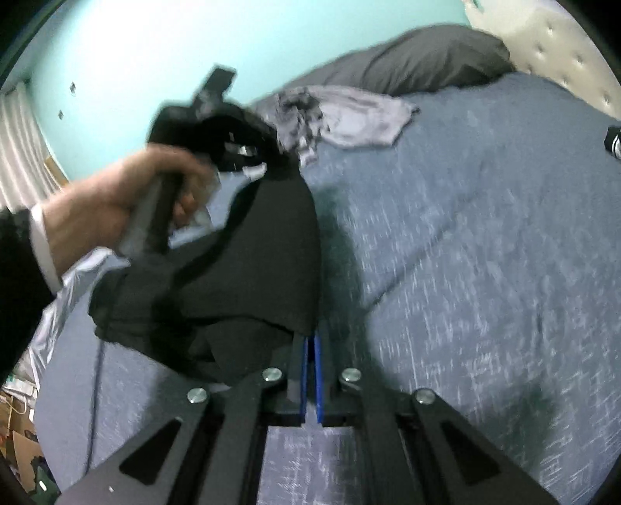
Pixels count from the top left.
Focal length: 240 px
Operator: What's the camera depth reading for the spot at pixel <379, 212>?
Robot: ~199 mm
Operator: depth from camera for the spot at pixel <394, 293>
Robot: ~147 mm
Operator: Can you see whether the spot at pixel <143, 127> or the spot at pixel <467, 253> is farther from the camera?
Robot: The spot at pixel <143, 127>
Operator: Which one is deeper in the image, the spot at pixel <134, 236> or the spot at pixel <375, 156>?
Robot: The spot at pixel <375, 156>
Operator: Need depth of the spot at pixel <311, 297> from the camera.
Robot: ~144 mm
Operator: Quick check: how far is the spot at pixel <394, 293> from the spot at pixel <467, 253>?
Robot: ~59 mm
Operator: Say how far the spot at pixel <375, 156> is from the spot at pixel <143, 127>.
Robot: ~1279 mm
